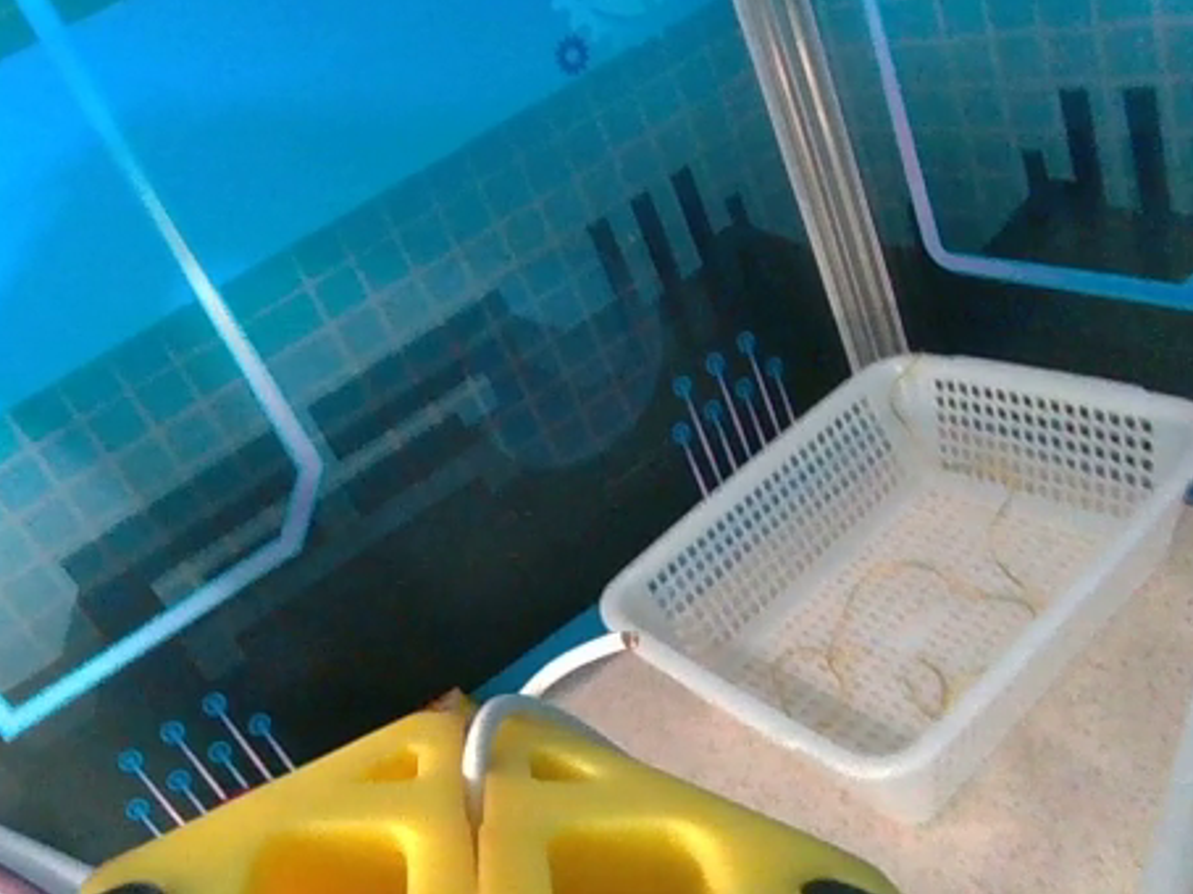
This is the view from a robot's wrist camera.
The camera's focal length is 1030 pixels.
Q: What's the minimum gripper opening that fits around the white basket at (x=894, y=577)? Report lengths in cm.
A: 25.0
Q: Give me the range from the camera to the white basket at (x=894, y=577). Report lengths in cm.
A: 76.1
